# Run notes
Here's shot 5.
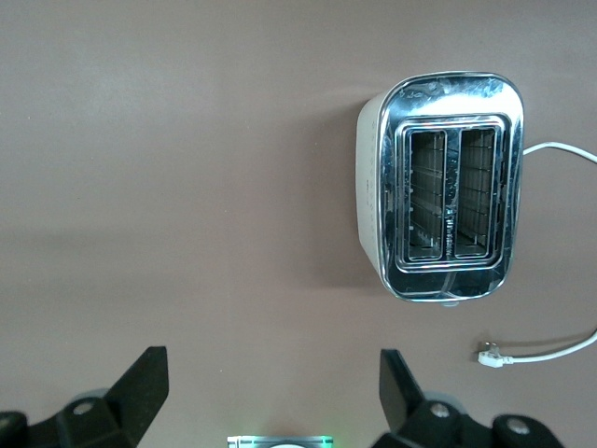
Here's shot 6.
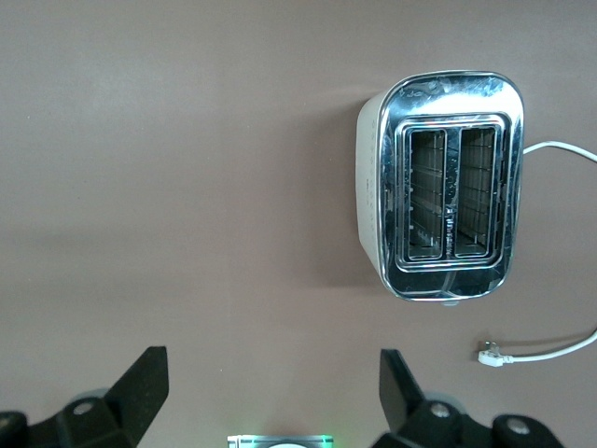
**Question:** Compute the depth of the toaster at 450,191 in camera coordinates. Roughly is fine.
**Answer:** 384 millimeters

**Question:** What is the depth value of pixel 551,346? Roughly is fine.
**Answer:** 630 millimeters

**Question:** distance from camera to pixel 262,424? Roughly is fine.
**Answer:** 665 millimeters

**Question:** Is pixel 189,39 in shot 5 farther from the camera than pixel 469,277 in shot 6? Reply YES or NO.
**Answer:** YES

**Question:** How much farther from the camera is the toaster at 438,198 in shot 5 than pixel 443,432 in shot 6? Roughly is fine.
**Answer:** 303 millimeters

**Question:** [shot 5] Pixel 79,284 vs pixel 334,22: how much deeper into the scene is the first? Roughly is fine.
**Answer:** 85 millimeters

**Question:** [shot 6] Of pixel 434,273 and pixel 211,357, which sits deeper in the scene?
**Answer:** pixel 211,357

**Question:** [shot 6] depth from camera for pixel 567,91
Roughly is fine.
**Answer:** 534 millimeters

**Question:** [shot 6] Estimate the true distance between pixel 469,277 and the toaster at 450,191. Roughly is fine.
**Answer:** 103 millimeters

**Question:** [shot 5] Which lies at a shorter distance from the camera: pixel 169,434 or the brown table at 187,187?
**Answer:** the brown table at 187,187

